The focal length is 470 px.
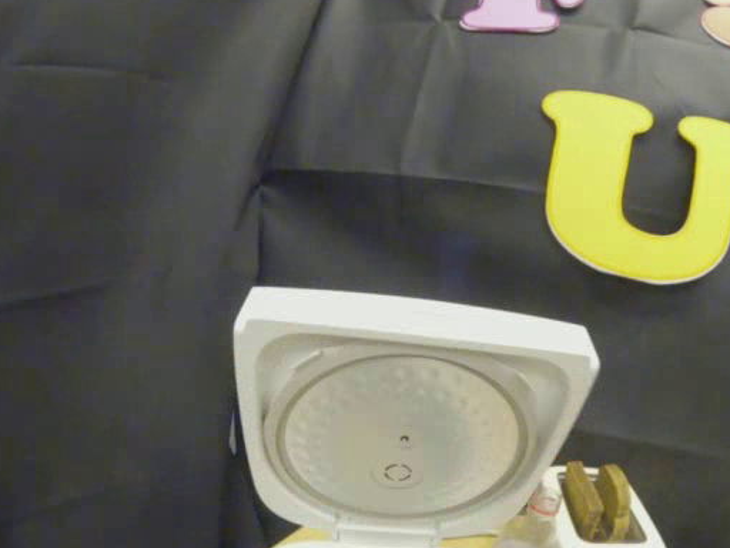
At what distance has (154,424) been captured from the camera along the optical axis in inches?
29.79

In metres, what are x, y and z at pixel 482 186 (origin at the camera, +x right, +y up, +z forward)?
(0.192, 0.175, 0.745)

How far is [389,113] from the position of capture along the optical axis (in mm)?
845

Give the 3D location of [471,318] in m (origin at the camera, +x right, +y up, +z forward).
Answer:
(0.074, -0.035, 0.309)

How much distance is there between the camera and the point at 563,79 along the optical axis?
2.297 ft

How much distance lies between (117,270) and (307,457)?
0.536 m

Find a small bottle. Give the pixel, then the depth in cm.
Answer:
(526, 533), 38.2 cm

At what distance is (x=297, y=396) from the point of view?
0.332 meters

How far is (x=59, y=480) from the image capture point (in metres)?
0.573

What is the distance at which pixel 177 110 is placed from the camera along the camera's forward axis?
750mm

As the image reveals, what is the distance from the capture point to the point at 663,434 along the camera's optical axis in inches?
23.07

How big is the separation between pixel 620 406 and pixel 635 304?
0.192 metres

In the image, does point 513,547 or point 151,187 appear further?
point 151,187

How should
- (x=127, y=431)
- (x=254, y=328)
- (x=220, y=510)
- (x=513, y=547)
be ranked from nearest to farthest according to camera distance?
(x=254, y=328) → (x=513, y=547) → (x=127, y=431) → (x=220, y=510)

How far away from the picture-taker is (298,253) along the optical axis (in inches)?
35.74

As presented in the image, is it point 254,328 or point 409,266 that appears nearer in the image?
point 254,328

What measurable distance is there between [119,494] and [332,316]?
711 millimetres

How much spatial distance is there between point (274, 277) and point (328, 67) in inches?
21.53

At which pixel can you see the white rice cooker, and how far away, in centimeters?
[399,413], 33.5 centimeters
